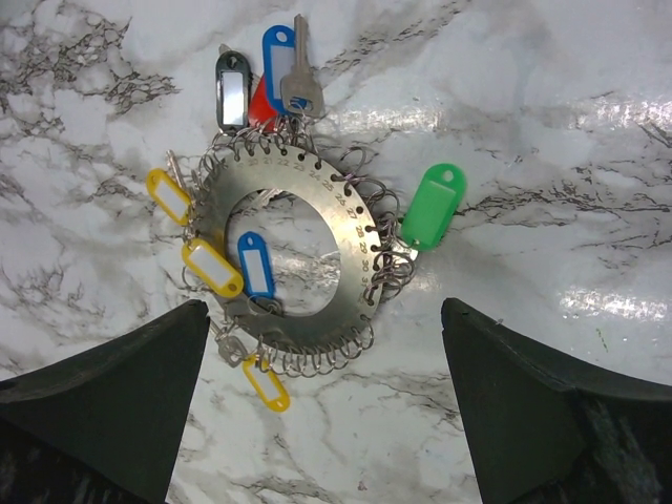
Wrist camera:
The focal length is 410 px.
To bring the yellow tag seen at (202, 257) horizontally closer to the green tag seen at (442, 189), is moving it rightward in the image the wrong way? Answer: no
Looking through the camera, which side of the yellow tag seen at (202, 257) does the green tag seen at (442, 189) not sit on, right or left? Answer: left
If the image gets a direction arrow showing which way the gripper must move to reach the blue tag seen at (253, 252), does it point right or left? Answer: left
